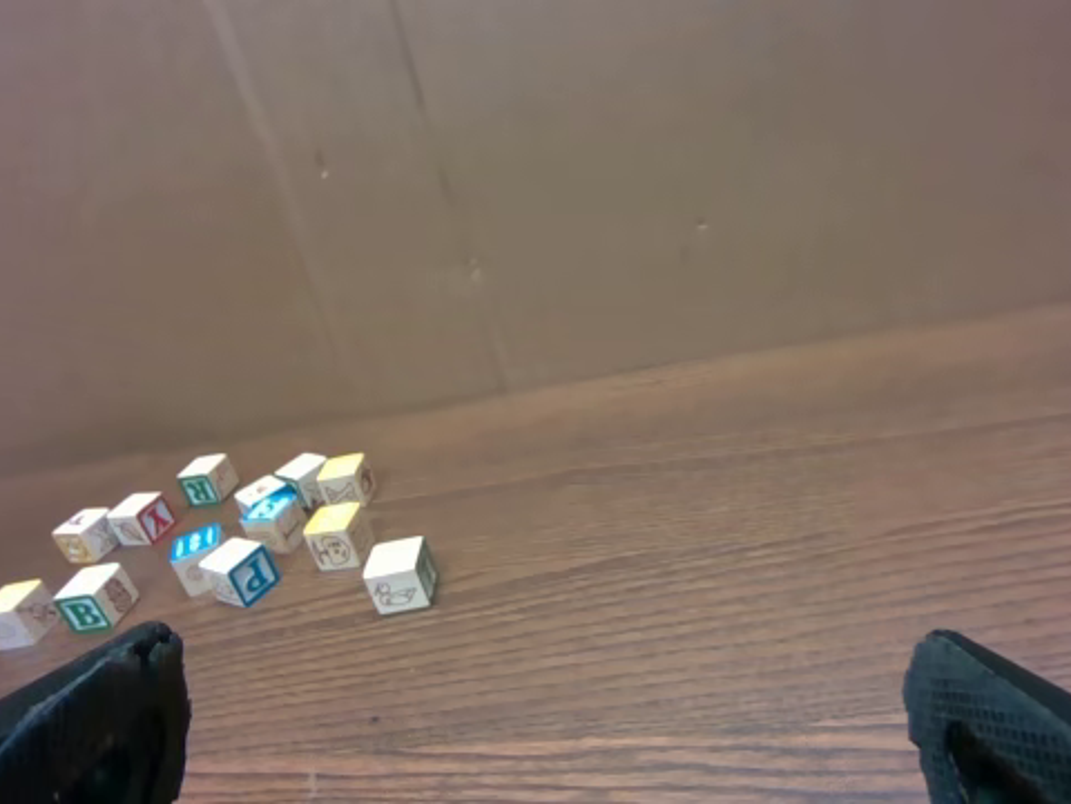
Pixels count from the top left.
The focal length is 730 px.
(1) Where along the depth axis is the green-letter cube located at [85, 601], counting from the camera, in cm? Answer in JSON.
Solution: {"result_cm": 45.9}
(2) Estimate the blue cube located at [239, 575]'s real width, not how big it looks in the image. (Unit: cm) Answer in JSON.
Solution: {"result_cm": 4.4}
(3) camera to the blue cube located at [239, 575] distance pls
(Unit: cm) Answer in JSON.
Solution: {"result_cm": 44.6}
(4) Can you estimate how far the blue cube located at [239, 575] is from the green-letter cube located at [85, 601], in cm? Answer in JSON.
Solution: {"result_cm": 10.8}
